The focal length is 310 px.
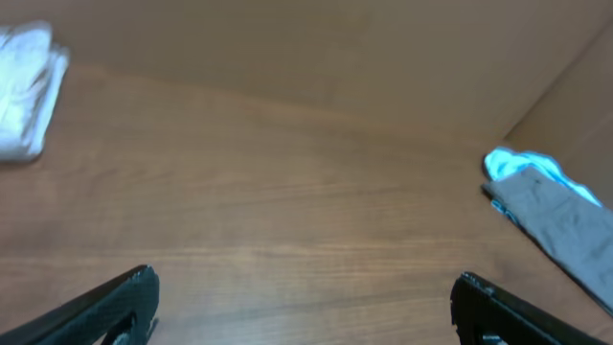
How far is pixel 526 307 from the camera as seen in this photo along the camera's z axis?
0.070 meters

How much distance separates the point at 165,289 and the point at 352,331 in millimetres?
186

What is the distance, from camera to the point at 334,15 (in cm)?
56.5

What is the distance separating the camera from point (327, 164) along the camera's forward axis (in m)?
0.532

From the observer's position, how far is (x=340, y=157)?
0.564m

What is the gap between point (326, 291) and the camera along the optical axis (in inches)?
13.28

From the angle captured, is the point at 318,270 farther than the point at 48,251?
Yes

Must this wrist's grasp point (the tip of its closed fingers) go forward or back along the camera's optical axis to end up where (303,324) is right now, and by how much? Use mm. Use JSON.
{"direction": "forward", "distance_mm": 205}

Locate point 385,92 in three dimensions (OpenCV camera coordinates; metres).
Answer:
(0.182, -0.189, 0.725)

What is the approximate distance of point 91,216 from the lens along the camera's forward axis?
1.011 ft

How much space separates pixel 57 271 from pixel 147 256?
0.068 metres

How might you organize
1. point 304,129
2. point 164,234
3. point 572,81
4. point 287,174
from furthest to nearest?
point 572,81 > point 304,129 > point 287,174 > point 164,234

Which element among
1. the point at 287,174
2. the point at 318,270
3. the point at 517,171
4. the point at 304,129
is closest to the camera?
the point at 318,270

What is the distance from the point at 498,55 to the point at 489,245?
0.493m

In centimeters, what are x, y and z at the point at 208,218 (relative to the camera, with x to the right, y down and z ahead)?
(-11.4, 5.1, 35.7)

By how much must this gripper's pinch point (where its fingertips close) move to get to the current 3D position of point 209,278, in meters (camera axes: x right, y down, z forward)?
(-0.095, 0.069, 0.207)

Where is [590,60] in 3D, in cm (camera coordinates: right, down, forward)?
(72.9, -28.9, 79.3)

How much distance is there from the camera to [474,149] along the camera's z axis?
33.52 inches

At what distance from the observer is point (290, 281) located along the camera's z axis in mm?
331

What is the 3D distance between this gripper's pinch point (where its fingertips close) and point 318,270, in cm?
27.1

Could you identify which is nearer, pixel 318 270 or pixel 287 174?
pixel 318 270

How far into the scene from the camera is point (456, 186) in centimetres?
63.9

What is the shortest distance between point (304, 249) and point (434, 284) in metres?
0.180

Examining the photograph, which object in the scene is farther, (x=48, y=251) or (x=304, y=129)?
(x=304, y=129)

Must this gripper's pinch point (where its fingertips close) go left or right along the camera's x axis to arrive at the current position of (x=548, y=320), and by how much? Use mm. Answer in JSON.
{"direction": "right", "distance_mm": 51}

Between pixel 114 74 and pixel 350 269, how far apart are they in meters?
0.488

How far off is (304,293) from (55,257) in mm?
230
